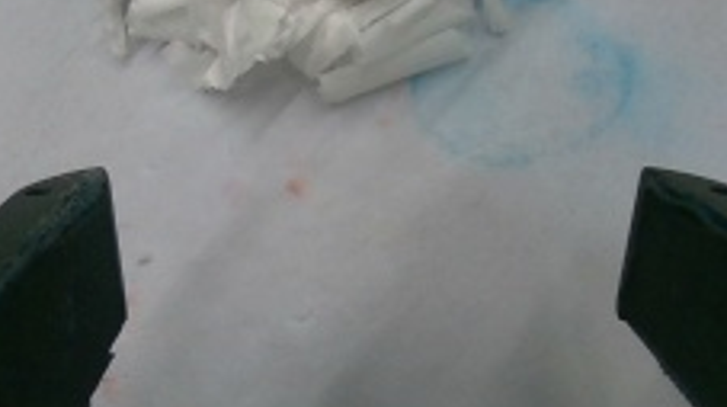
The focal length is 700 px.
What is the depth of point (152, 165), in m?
0.161
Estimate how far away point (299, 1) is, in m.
0.163
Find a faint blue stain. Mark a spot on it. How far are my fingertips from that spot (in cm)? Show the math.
Where the fingertips would meet: at (367, 226), depth ~ 10.8 cm
Faint blue stain: at (549, 88), depth ~ 14.3 cm
Ahead = object depth - fingertip depth = 14.3 - 10.8 = 3.5 cm
Right of the fingertips ~ 3.9 cm
Down from the fingertips ~ -3.0 cm
Total distance = sqrt(ahead**2 + right**2 + down**2) = sqrt(3.5**2 + 3.9**2 + (-3.0)**2) = 6.0 cm
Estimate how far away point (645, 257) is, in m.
0.093
